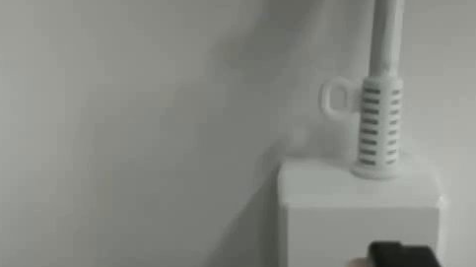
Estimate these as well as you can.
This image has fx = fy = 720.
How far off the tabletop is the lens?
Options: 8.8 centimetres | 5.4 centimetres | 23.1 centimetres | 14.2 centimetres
23.1 centimetres

